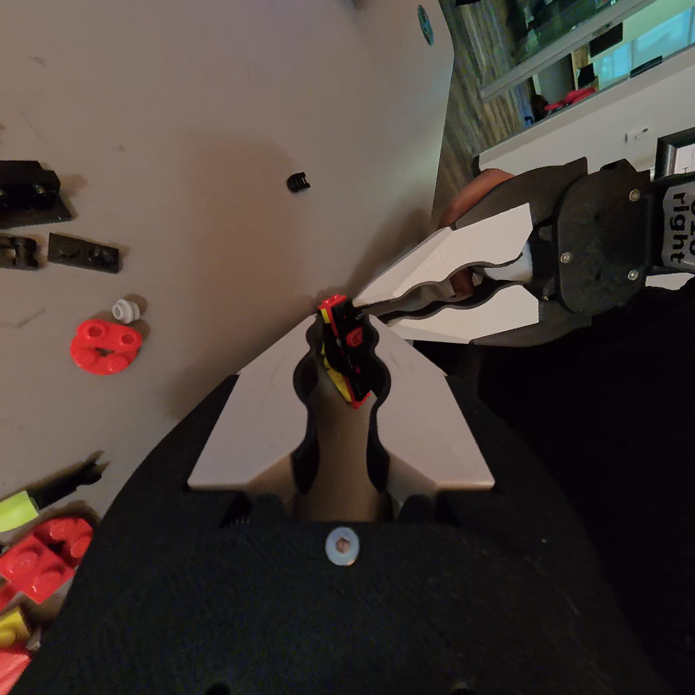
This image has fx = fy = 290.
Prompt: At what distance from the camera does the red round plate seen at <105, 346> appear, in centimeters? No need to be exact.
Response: About 9 cm.

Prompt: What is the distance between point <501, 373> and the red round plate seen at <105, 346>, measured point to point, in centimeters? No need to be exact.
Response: approx 26 cm

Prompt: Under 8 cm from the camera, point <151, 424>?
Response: no

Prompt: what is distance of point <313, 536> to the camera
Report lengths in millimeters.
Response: Somewhere near 51 mm.

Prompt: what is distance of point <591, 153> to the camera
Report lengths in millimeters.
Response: It's about 2128 mm away.

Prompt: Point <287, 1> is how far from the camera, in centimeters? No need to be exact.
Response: Somewhere near 16 cm.

